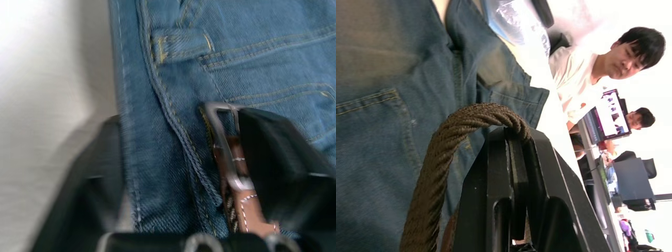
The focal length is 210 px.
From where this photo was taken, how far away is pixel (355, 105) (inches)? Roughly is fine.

7 inches.

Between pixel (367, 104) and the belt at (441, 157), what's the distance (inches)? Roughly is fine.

6 inches.

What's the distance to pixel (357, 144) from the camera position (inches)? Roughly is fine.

6 inches.

